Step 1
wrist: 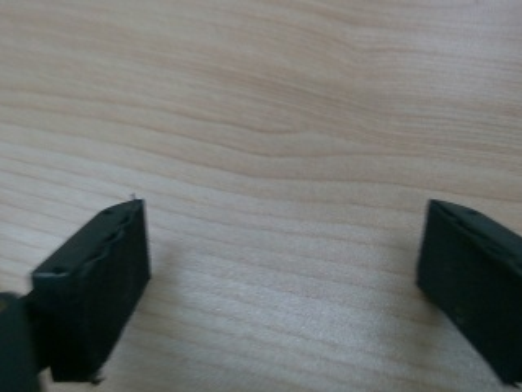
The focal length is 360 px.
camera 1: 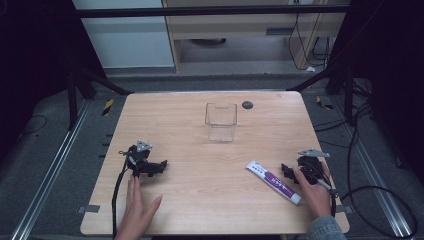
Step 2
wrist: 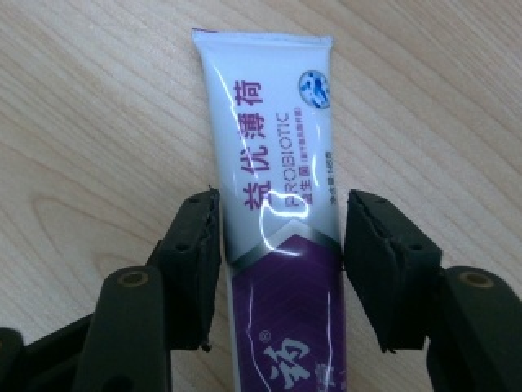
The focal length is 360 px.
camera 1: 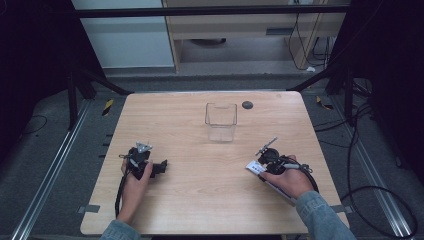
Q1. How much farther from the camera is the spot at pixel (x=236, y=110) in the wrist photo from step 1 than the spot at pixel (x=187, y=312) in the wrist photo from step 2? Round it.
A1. 6 cm

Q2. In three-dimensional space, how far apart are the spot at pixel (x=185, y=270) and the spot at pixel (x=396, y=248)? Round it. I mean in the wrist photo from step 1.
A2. 6 cm

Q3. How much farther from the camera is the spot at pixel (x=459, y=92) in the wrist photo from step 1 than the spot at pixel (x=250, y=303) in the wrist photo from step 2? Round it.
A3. 3 cm

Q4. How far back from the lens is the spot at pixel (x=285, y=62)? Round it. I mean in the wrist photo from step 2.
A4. 11 cm

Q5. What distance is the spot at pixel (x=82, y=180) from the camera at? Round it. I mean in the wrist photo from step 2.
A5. 12 cm

